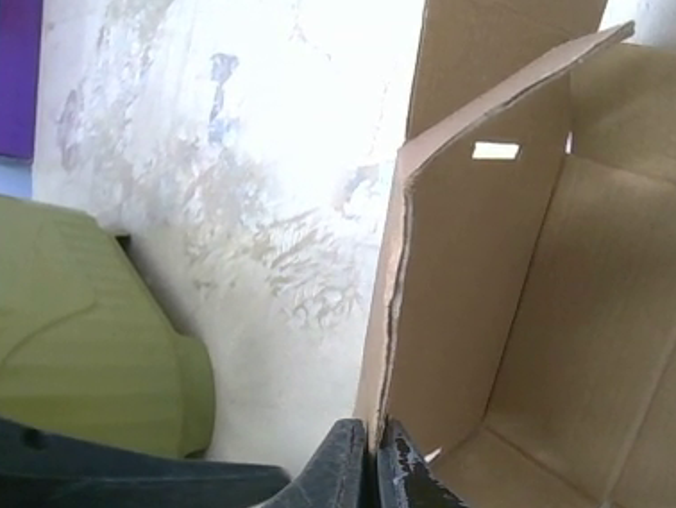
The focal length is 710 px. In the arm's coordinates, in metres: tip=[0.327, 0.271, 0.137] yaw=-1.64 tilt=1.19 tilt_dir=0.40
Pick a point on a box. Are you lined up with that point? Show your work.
Box: at (659, 374)
Spot straight below the gripper: (642, 431)
Error right in the image ≈ 0.008 m
Error up in the image ≈ 0.018 m
Image right, in the arm's axes = (cos(yaw), sin(yaw)) = (cos(-1.64), sin(-1.64)) = (-0.069, -0.998)
Image up, in the arm's axes = (-sin(yaw), cos(yaw)) = (0.998, -0.069)
Move = error right * image right + error up * image up = 0.008 * (-0.069, -0.998) + 0.018 * (0.998, -0.069) = (0.017, -0.009) m
Target = tip + move = (0.327, 0.271) + (0.017, -0.009) = (0.344, 0.262) m
Distance to move = sqrt(0.017^2 + (-0.009)^2) = 0.019 m
Lined up (within 0.02 m)? 0.019 < 0.02, so yes
